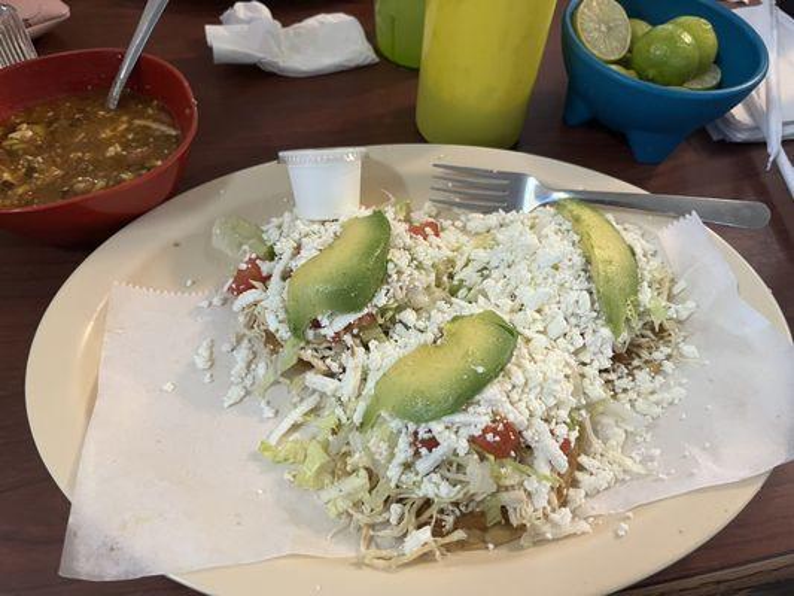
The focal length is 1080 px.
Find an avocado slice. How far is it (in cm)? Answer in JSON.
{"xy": [444, 370], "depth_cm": 48.0}
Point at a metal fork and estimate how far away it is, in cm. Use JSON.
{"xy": [538, 194], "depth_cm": 60.1}
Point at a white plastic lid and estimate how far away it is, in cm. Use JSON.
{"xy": [321, 155], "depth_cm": 56.1}
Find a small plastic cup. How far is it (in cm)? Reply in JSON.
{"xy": [325, 181], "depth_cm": 56.2}
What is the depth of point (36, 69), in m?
0.60
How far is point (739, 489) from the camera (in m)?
0.48
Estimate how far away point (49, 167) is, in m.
0.57
